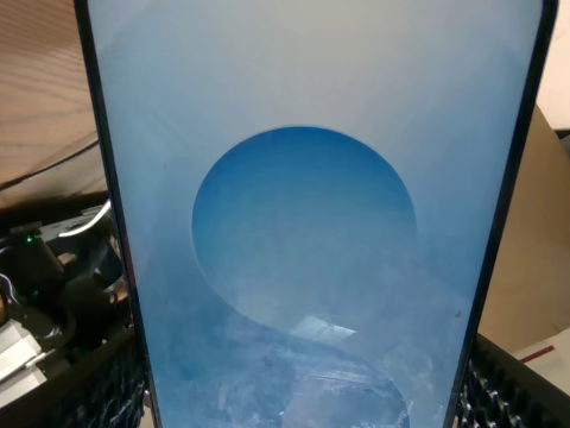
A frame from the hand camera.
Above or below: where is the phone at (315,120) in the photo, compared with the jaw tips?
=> above
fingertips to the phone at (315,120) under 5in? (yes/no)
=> yes
